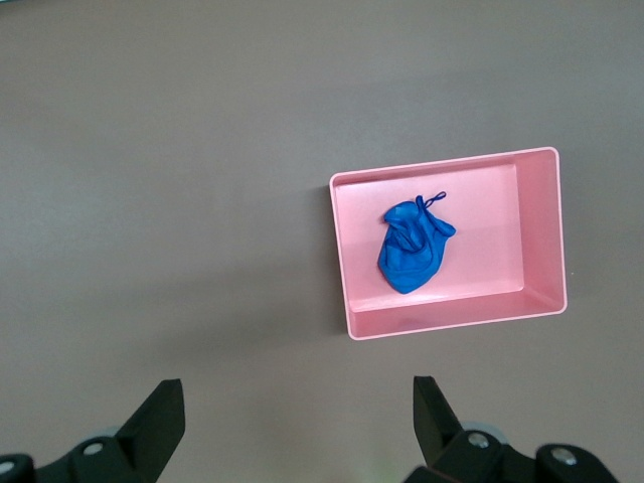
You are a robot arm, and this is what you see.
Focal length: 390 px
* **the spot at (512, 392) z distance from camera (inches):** 26.6
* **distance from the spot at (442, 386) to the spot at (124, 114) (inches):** 27.4
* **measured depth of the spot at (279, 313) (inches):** 25.8
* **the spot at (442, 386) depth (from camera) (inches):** 26.5
